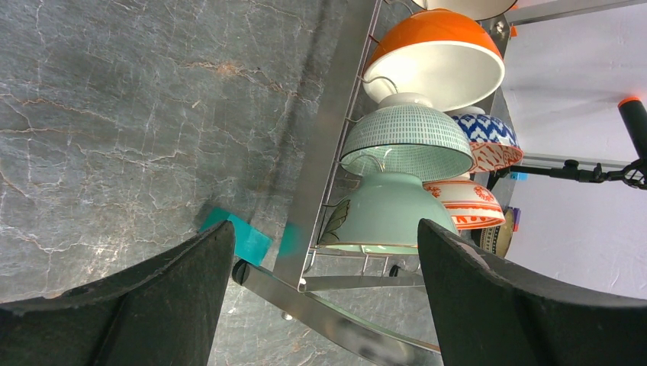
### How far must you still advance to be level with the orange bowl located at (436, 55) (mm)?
I'd say 190 mm.

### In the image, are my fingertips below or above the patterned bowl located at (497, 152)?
The fingertips appear below the patterned bowl located at (497, 152) in the image.

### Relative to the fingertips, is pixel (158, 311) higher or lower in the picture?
In the picture, pixel (158, 311) appears lower than the fingertips.

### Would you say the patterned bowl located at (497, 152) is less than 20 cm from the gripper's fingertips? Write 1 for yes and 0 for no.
0

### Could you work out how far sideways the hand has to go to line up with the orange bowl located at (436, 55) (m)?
It comes to 0.099 m right.

